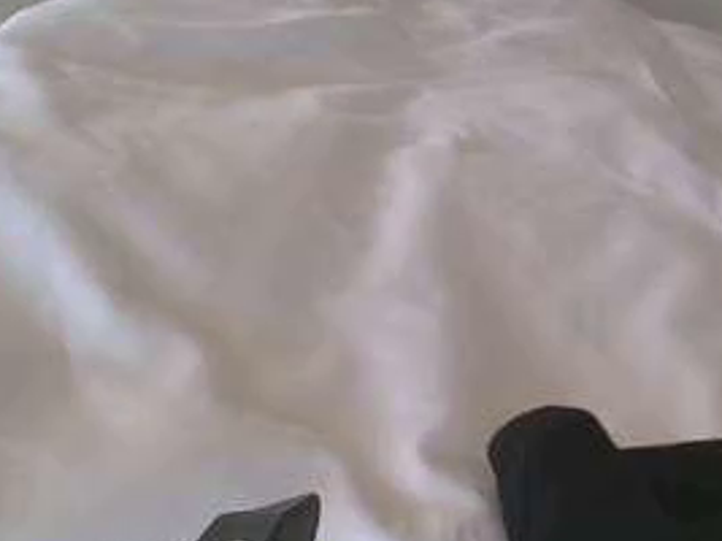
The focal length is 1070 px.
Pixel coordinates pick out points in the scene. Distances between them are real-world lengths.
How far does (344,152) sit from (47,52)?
151 mm

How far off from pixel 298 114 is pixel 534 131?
0.180m

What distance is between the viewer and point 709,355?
46.5cm

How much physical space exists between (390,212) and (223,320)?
0.147m

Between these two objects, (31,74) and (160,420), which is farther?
(31,74)

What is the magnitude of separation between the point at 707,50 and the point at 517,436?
41.28 inches

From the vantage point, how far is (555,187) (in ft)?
1.958

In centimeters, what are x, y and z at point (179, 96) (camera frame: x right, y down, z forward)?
(-8.9, -8.7, 55.1)

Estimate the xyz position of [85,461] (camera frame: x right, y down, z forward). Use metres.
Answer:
(-0.070, 0.049, 0.287)

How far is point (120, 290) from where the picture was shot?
0.362m

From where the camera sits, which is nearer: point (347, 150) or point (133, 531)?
point (133, 531)

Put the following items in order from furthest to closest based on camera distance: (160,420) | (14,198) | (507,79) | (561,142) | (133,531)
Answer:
(507,79), (561,142), (14,198), (160,420), (133,531)

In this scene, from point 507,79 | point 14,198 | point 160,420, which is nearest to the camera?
point 160,420

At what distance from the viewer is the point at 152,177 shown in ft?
1.429

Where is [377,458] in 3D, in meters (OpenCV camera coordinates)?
(0.006, 0.058, 0.332)

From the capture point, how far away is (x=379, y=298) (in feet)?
1.395

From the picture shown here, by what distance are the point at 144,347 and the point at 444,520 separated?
107 millimetres

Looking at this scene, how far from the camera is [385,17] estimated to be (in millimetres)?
869

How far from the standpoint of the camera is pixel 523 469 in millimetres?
317

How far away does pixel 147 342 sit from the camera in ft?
1.129

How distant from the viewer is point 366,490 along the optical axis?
315 millimetres

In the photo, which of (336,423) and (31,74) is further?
(31,74)

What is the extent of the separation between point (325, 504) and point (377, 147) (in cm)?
30.3
